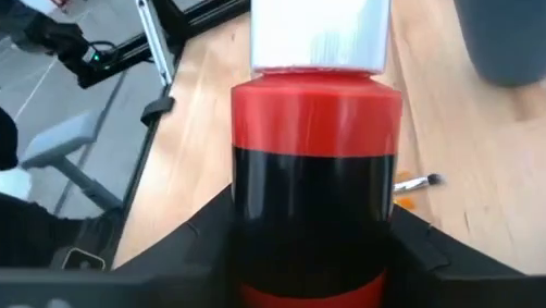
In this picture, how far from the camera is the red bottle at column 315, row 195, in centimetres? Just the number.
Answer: 6.7
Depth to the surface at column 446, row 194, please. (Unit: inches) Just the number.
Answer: 10.1
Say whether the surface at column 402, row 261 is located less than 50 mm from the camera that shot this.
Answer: No
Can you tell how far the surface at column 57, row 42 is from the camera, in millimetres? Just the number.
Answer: 647
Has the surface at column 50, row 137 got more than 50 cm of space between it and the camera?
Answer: Yes
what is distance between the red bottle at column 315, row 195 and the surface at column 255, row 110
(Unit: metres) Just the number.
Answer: 0.020
